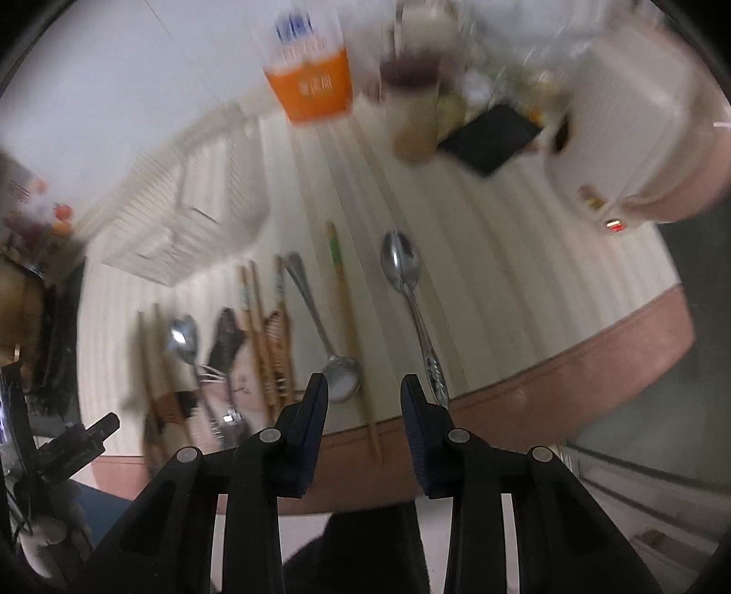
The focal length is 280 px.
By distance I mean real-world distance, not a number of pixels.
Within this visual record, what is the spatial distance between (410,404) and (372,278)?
17.5 centimetres

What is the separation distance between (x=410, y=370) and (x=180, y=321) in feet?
0.913

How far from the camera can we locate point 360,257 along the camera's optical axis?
269mm

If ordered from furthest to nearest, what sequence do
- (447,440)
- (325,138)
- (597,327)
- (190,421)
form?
(325,138)
(190,421)
(597,327)
(447,440)

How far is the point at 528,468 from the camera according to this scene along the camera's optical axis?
2.39 inches

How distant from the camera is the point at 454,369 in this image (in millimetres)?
223

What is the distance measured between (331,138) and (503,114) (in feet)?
0.752

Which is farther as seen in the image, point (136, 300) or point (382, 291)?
point (136, 300)

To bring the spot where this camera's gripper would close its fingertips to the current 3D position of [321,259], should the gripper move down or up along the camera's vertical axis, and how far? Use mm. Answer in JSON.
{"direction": "up", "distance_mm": 86}

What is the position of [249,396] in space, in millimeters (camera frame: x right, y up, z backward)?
(-114, -86, -254)

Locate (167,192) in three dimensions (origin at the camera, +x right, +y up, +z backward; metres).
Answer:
(-0.355, 0.211, -0.386)

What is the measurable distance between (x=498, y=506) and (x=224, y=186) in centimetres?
43.6

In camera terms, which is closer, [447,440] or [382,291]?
[447,440]

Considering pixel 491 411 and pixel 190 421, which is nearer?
pixel 491 411

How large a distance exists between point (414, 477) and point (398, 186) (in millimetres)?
283

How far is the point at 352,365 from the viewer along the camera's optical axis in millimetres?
242

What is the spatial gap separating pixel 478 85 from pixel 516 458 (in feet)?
1.212

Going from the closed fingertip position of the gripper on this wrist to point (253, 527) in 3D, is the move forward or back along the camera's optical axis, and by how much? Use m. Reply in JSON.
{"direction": "back", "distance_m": 0.087}

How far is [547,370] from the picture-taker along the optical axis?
204 millimetres

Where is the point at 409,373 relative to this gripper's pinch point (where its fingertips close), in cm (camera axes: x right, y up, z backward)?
(3.6, -1.6, -10.1)

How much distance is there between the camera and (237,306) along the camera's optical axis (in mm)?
284

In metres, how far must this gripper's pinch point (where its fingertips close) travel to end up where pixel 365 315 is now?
0.127

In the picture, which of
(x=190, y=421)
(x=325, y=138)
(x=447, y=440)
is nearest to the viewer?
(x=447, y=440)

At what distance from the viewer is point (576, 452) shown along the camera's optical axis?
0.577 ft

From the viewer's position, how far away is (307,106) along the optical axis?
275 millimetres

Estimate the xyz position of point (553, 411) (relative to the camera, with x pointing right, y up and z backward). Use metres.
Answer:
(0.162, -0.087, -0.193)

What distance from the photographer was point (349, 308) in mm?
257
